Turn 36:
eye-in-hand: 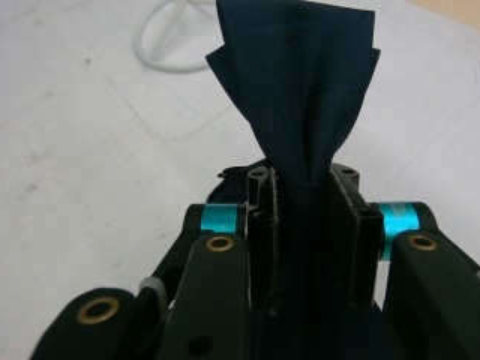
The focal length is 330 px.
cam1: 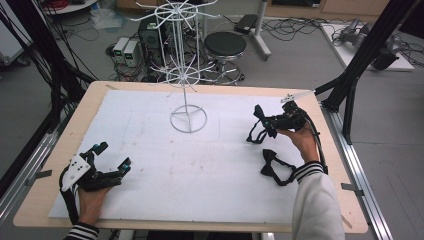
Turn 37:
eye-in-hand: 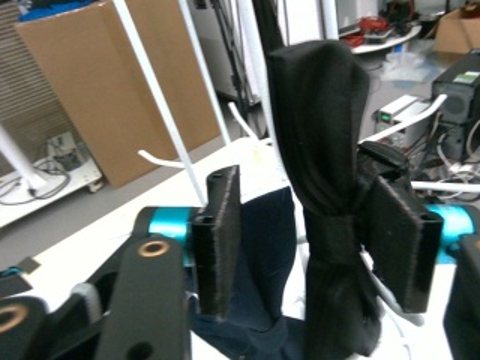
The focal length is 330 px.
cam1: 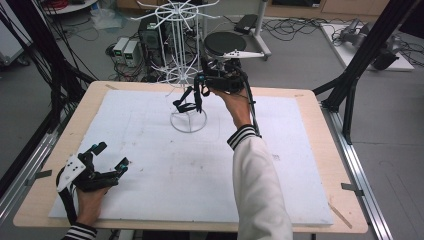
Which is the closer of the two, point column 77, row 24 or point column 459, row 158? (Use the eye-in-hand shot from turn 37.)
Point column 459, row 158 sits closer.
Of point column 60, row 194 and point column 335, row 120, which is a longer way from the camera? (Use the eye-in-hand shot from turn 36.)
That would be point column 60, row 194.
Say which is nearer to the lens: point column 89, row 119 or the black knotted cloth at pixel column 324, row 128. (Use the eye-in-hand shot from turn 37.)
It's the black knotted cloth at pixel column 324, row 128.
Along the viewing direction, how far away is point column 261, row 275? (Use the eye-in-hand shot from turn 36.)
About 0.079 metres from the camera.
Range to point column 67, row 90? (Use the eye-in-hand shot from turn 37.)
Approximately 1.689 metres.
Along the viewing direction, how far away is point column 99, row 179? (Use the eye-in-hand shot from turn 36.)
About 0.256 metres from the camera.
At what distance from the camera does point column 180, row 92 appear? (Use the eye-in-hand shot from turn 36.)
The depth is 0.281 metres.
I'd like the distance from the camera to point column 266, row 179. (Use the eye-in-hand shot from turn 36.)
Maybe 0.095 metres.
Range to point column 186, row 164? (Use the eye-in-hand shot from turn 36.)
Somewhere near 0.240 metres.
